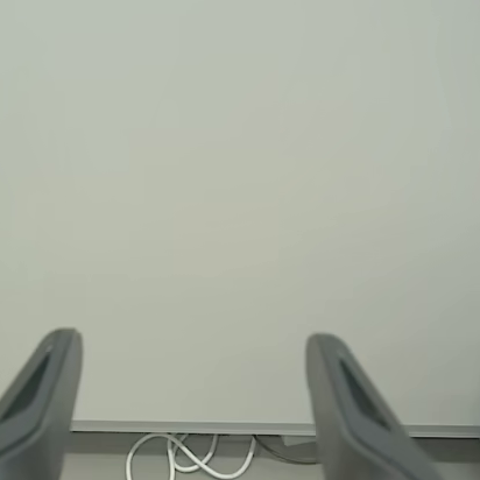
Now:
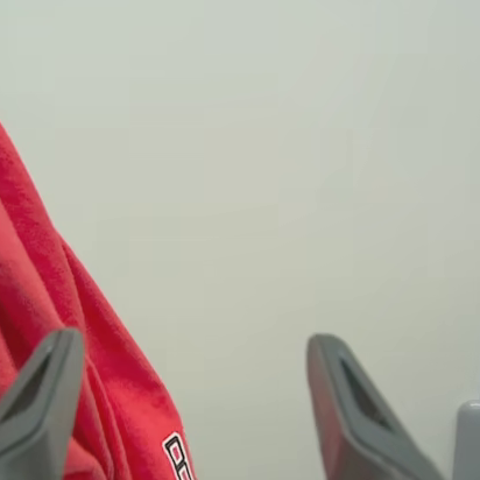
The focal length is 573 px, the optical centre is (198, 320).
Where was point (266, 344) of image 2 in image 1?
[300, 267]
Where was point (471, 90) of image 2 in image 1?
out of view
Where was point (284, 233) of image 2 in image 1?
[319, 151]
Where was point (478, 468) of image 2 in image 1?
out of view
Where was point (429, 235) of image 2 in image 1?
[470, 149]
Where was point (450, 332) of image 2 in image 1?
out of view
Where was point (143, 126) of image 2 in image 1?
[173, 42]
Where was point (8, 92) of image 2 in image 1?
[34, 12]
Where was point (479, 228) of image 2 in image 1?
out of view
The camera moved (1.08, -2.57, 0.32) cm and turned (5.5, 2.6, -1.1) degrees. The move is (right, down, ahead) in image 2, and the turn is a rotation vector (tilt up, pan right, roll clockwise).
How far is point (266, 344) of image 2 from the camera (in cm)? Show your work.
Same point in image 1: (300, 267)
Lens distortion: small
Corrected for the turn = (300, 267) rotated by (-5.5, -2.6, 1.1) degrees = (273, 324)
Shift in y = 324 - 344 = -20 px
Pixels from centre = 324 - 320 = 4 px
Depth = (focal length * move down - pixels from centre * move ahead) / shift = (573 * (-2.57) - 4 * 0.32) / (-20) = (-1472.61 - 1.28) / (-20) = -1473.89 / (-20) = 73.7 cm
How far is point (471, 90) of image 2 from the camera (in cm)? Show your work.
Same point in image 1: out of view, so can't triangulate
Estimated depth ≈ 59.3 cm
